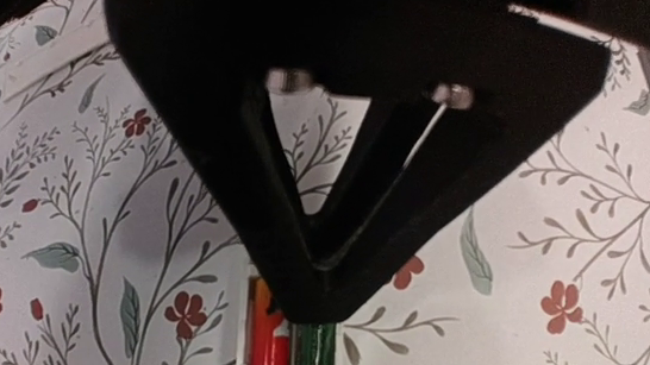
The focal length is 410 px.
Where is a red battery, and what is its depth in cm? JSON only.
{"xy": [270, 332], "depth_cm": 10.8}
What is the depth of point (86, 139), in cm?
17.1
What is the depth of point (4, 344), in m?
0.139
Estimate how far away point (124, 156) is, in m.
0.164
